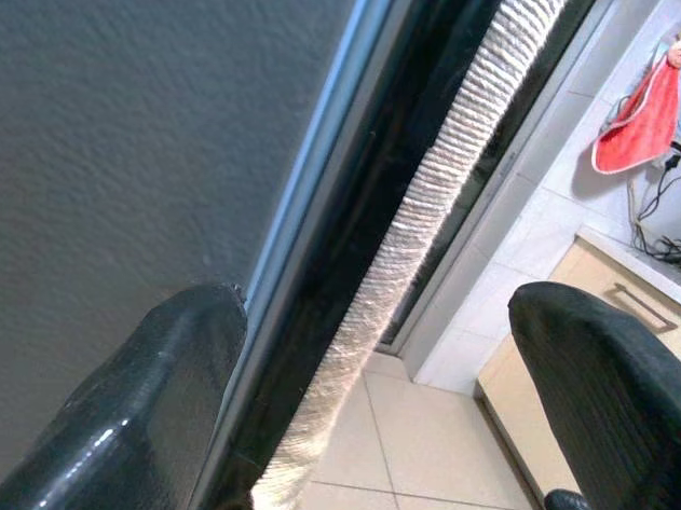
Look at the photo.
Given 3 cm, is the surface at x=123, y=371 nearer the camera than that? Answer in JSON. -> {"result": false}
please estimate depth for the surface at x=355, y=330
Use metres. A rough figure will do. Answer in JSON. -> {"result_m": 0.12}
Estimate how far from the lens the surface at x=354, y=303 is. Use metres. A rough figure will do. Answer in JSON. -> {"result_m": 0.11}
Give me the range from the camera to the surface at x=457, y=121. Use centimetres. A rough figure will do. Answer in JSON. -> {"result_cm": 9}
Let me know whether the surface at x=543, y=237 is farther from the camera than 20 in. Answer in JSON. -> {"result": true}
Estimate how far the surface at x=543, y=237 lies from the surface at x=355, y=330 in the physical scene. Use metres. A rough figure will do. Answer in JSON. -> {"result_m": 1.17}
